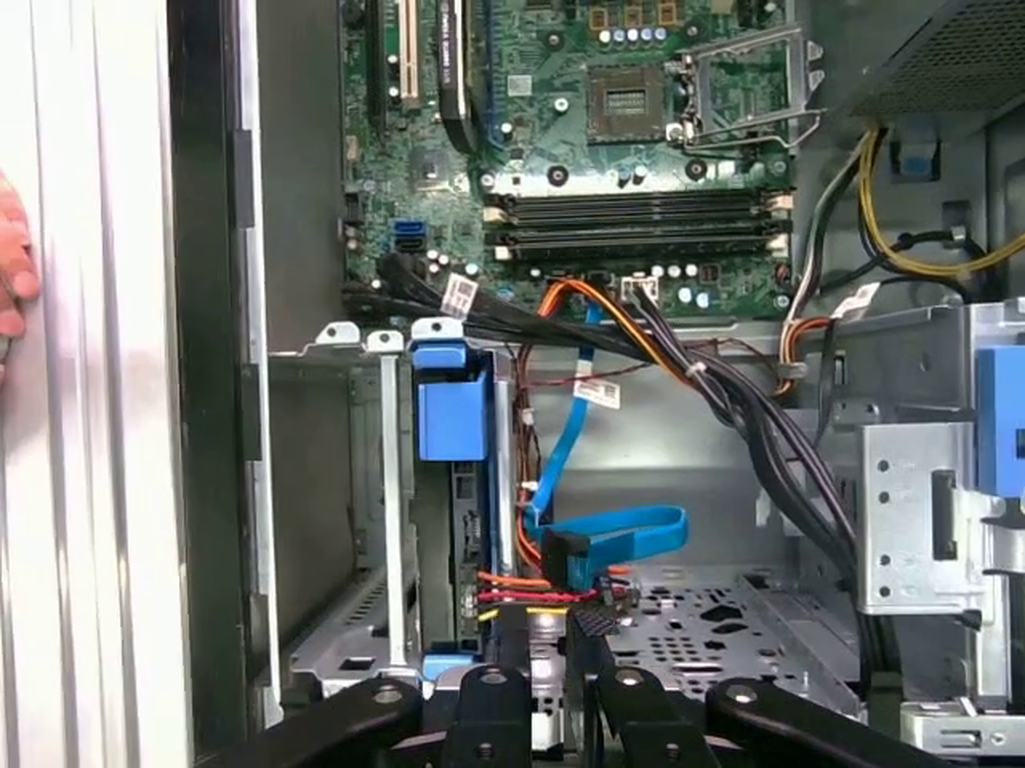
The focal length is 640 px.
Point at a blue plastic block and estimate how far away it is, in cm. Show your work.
Position in the image: (998, 364)
Opposite edges: (1000, 347), (1000, 495)
Apparent span = 495 − 347 = 148 px
Real span ≈ 4.5 cm
Distance from the camera = focal length × real span / apparent span = 640 × 4.5 / 148 = 19.5 cm
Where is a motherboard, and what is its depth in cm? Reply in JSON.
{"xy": [535, 143], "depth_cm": 35.2}
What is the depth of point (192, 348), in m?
0.203
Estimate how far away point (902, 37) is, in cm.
24.5
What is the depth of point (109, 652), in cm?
39.5
